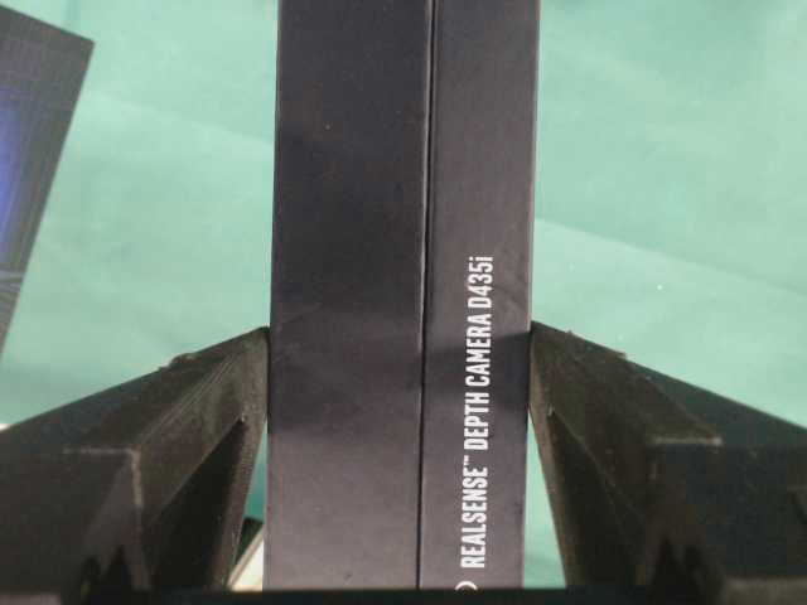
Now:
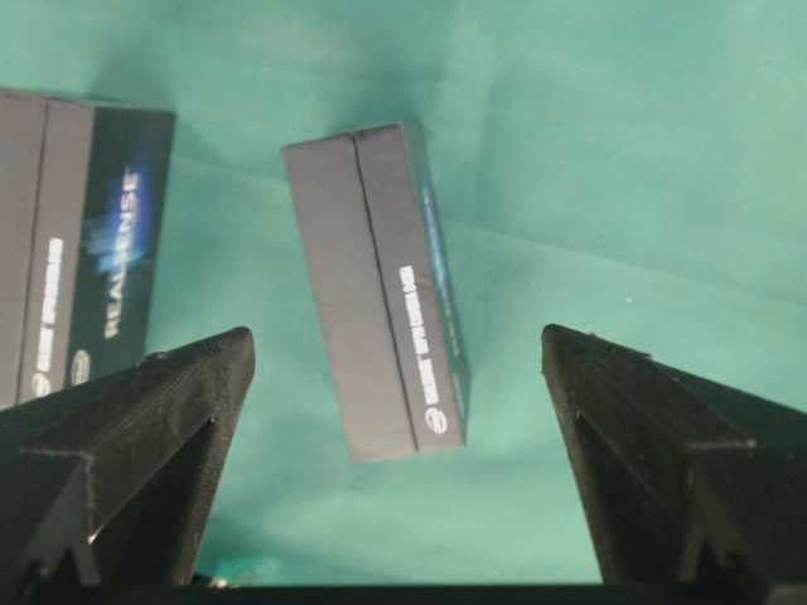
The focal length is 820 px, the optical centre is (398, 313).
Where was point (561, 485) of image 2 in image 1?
hidden
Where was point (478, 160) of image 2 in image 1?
hidden
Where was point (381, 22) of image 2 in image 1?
hidden
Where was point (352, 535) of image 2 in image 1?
hidden
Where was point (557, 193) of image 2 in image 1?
[598, 186]
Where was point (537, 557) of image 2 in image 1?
hidden
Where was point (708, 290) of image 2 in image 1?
[734, 282]
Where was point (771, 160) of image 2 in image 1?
[800, 164]
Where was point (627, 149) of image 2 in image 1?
[665, 148]
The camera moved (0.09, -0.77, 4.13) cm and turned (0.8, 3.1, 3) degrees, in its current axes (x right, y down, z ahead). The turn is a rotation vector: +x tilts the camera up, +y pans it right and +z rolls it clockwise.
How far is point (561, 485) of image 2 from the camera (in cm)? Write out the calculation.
Same point in image 1: hidden, so can't triangulate
Estimated depth ≈ 45.0 cm
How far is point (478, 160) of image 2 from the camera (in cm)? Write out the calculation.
Same point in image 1: hidden, so can't triangulate
Estimated depth ≈ 41.7 cm
